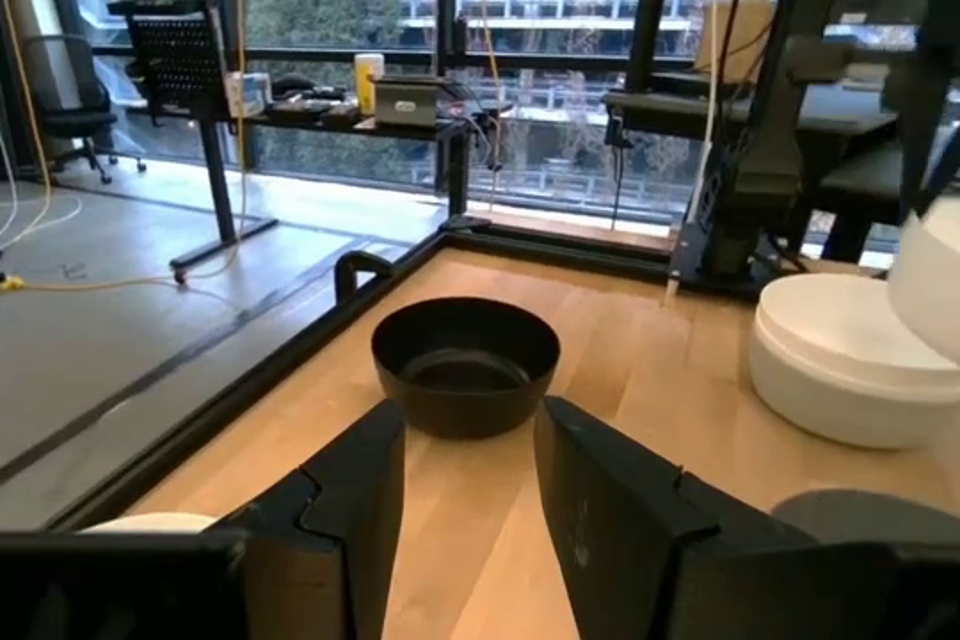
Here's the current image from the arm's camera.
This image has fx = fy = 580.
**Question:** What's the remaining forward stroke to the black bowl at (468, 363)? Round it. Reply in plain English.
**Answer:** Measured along the approach axis, the fingertips are short of the black bowl at (468, 363) by 0.41 meters.

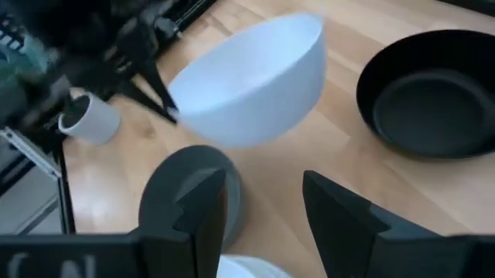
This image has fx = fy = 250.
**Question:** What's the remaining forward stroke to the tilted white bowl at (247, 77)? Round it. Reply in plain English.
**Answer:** Measured along the approach axis, the fingertips are short of the tilted white bowl at (247, 77) by 0.20 meters.

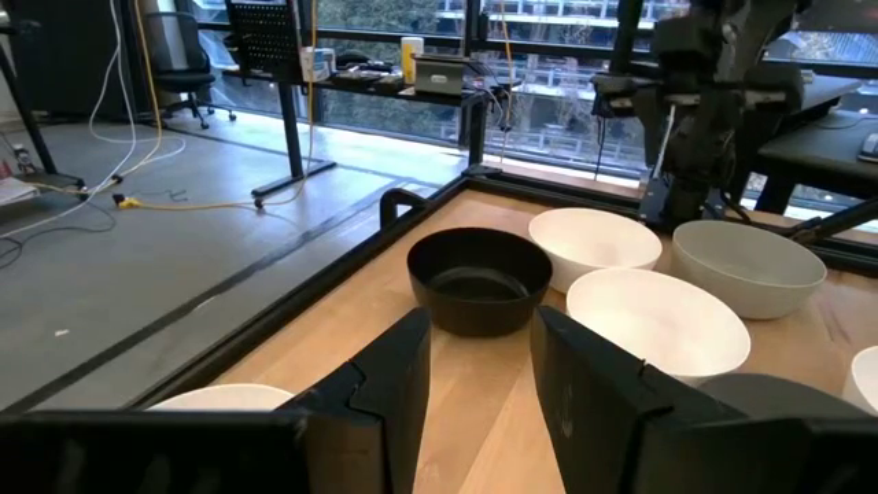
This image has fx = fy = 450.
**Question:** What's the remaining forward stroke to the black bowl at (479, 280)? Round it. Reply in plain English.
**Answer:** Measured along the approach axis, the fingertips are short of the black bowl at (479, 280) by 0.41 meters.

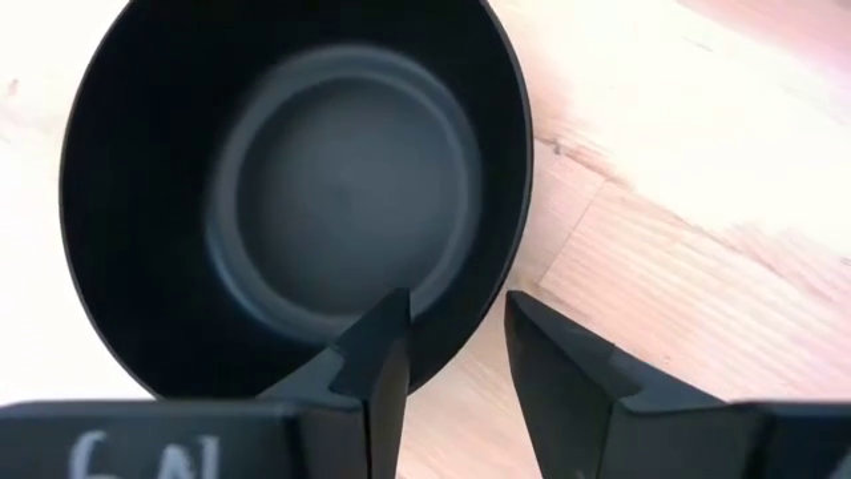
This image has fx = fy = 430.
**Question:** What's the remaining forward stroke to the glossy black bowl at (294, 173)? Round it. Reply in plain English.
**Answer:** Measured along the approach axis, the fingertips are short of the glossy black bowl at (294, 173) by 0.09 meters.

